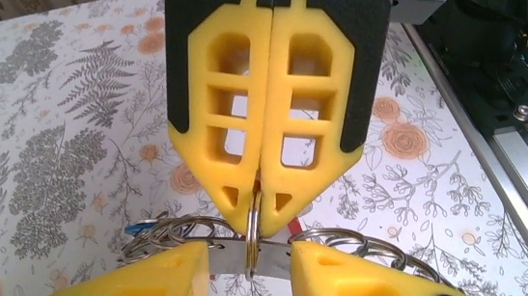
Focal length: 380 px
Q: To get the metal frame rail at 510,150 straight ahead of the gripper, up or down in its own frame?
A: Down.
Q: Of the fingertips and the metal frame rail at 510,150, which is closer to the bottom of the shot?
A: The fingertips.
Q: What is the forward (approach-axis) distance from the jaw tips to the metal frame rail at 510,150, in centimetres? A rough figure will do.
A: 21 centimetres.
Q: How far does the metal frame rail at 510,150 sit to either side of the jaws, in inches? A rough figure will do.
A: Right by 9 inches.
